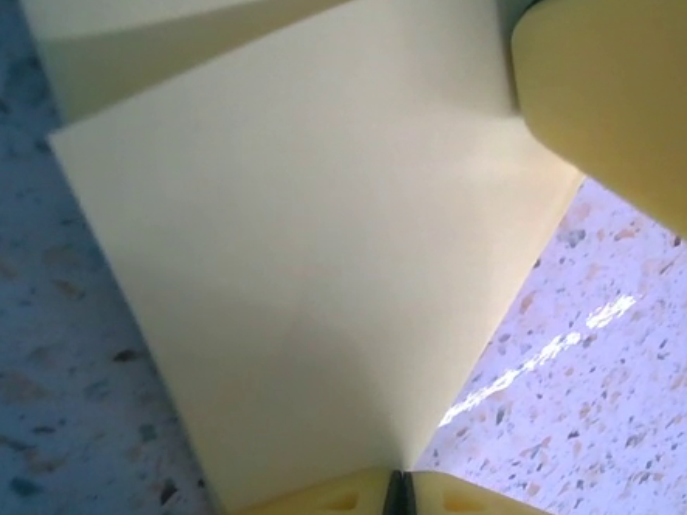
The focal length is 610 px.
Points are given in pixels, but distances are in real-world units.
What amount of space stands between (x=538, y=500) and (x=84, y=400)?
86mm

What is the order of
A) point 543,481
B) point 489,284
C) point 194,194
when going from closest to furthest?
point 194,194 → point 489,284 → point 543,481

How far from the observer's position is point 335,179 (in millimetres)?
70

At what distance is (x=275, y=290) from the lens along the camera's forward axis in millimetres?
71

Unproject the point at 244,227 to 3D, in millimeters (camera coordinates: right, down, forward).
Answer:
(-11, -3, 67)

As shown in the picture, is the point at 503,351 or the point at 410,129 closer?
the point at 410,129

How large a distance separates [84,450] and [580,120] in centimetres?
6.6

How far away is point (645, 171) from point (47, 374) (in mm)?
65

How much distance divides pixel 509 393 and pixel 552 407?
0.041 feet

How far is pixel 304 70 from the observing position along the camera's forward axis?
64mm

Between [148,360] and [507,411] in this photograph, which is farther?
[507,411]

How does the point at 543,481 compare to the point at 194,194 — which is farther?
the point at 543,481

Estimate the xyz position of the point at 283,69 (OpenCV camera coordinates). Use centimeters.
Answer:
(-0.6, -1.9, 6.3)

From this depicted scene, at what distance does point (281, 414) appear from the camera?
7.7 centimetres

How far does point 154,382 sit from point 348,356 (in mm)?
24

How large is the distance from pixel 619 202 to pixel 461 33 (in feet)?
0.141

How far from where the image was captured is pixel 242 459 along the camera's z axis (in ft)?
0.251

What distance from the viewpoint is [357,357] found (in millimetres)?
80

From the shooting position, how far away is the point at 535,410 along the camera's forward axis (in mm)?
102

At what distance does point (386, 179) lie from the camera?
0.073 metres

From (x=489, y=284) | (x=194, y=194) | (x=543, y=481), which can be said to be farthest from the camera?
(x=543, y=481)

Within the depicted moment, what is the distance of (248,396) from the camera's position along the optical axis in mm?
74

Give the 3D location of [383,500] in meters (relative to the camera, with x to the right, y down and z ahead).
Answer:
(0.005, 0.032, 0.077)
